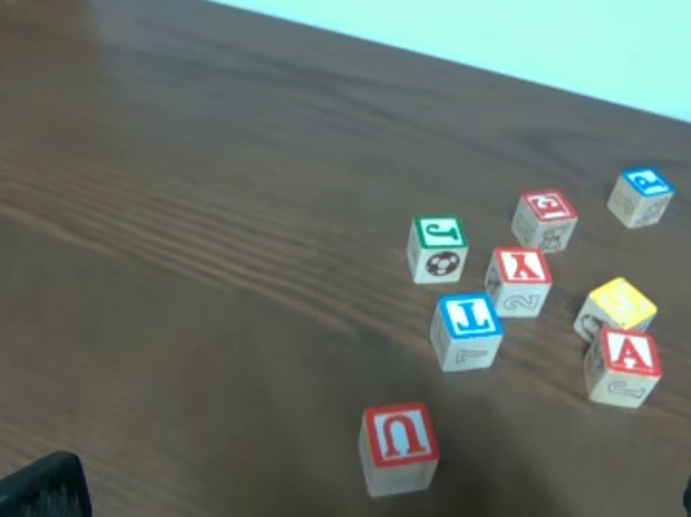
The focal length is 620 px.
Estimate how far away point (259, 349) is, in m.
0.34
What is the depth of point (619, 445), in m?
0.33
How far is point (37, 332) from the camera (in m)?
0.34
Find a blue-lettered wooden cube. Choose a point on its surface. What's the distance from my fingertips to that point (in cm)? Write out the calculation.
Where the fingertips would meet: at (377, 489), depth ≈ 9.5 cm
Blue-lettered wooden cube: at (640, 198), depth ≈ 43.5 cm
Ahead = object depth − fingertip depth = 43.5 − 9.5 = 34.0 cm
Right of the fingertips ≈ 18.1 cm
Down from the fingertips ≈ -8.3 cm
Distance = √(ahead² + right² + down²) = √(34.0² + 18.1² + (-8.3)²) = 39.4 cm
